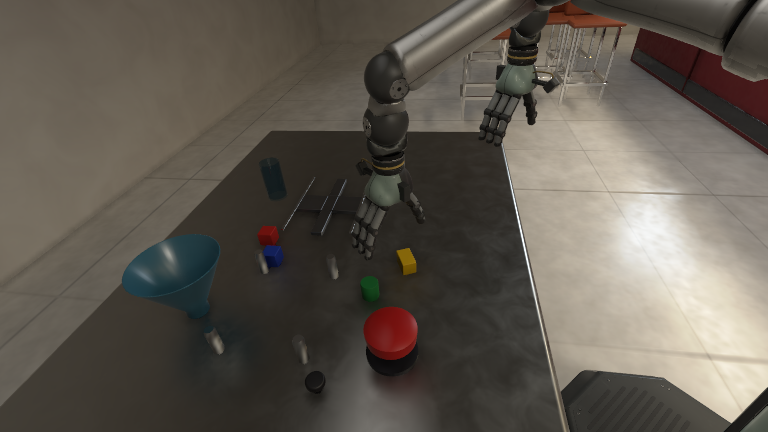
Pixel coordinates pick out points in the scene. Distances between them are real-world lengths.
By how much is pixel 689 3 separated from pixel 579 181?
2356 millimetres

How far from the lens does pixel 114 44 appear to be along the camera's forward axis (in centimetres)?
263.6

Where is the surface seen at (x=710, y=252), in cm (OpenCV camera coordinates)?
(167.3, 18.7, 190.6)

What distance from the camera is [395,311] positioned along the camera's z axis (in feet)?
2.035

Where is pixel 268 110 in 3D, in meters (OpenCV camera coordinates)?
(-1.259, -1.150, 4.054)

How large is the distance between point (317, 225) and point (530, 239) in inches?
59.38

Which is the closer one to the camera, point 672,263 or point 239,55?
point 672,263

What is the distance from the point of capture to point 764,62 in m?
0.355

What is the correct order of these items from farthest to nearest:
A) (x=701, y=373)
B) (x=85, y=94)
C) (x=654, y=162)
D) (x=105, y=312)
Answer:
(x=654, y=162) → (x=85, y=94) → (x=701, y=373) → (x=105, y=312)

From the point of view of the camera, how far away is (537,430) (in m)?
0.527

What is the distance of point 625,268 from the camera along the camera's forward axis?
1852 mm

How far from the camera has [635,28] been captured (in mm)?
5877

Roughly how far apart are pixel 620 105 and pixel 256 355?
4053mm

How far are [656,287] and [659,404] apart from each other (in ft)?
2.809

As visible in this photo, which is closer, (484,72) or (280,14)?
(484,72)

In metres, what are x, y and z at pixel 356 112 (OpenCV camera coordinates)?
(-0.284, -1.069, 3.843)

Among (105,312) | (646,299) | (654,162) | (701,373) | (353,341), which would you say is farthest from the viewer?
(654,162)

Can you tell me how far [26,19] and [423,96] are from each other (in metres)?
3.187

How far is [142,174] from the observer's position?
2928mm

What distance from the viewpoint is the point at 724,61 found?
38.9 centimetres

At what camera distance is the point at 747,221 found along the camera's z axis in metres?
2.085

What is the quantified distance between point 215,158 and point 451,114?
220.5 centimetres

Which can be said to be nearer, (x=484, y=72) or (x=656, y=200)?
(x=656, y=200)
